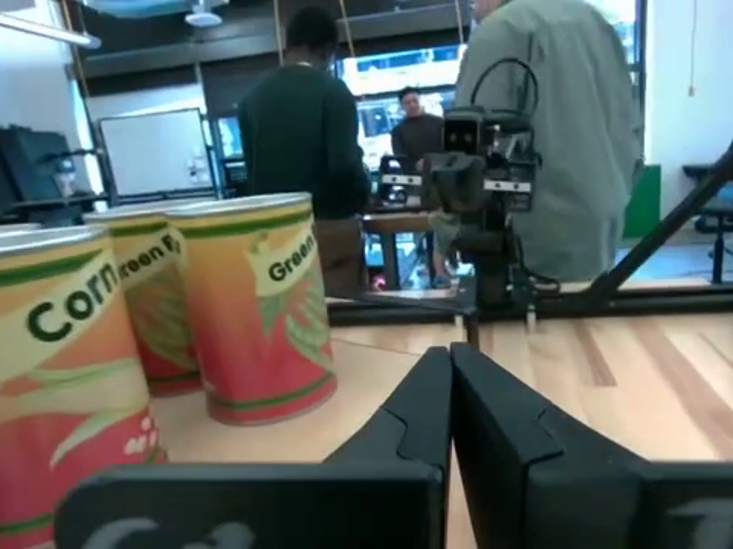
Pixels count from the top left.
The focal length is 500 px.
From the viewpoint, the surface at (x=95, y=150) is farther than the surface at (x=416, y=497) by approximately 15.4 feet.
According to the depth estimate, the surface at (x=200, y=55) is 16.2 feet from the camera.
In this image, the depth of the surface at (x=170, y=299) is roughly 0.9 feet.
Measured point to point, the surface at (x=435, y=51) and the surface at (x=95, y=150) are 10.7 feet apart.
